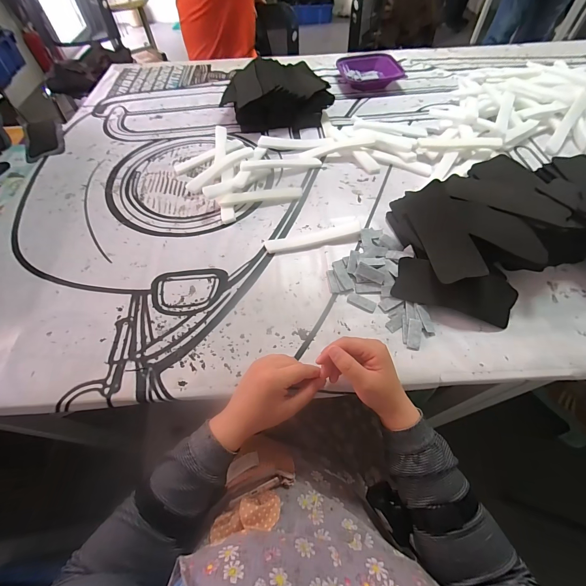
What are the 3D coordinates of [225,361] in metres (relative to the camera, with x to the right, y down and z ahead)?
(-0.102, 0.104, 0.440)

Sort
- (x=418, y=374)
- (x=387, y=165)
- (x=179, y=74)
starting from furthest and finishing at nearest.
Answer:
(x=179, y=74) > (x=387, y=165) > (x=418, y=374)

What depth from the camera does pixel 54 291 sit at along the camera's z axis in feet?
1.683

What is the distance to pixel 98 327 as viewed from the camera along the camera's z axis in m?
0.476

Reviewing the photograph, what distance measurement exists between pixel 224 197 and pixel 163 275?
211 mm

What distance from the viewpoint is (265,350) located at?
0.448 meters

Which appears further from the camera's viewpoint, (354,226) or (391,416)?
(354,226)

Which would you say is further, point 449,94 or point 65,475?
point 65,475

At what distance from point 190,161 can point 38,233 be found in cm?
35.8

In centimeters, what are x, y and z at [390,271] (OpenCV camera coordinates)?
(16.9, -3.6, 50.3)

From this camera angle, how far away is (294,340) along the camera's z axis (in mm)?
458

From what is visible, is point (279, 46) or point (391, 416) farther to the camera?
point (279, 46)

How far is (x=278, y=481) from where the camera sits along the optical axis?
39.5 cm

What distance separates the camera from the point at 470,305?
18.52 inches

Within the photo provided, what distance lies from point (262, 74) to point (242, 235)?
0.498 meters

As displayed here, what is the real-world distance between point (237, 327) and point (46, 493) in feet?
3.844

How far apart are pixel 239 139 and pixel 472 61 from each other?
0.928m

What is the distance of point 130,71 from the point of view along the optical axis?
103.1 centimetres

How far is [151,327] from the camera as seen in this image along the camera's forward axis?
0.471 meters

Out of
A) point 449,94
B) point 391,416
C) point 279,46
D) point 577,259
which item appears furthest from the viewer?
point 279,46

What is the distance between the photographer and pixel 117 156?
74.0 centimetres

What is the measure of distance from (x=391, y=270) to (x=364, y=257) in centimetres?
5.3

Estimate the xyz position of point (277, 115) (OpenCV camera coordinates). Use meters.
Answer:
(-0.040, -0.467, 0.768)
